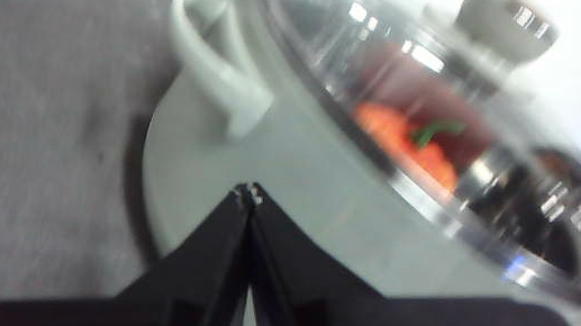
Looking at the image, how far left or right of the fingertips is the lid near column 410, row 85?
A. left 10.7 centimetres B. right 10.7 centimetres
B
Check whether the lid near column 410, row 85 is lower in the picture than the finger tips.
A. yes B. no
B
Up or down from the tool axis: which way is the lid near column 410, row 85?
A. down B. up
A
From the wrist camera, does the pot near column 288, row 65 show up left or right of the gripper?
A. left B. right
B
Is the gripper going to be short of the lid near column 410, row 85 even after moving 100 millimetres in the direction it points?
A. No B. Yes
B
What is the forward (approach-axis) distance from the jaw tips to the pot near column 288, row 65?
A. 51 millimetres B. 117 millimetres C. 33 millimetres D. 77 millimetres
D
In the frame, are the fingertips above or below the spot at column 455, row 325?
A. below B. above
B
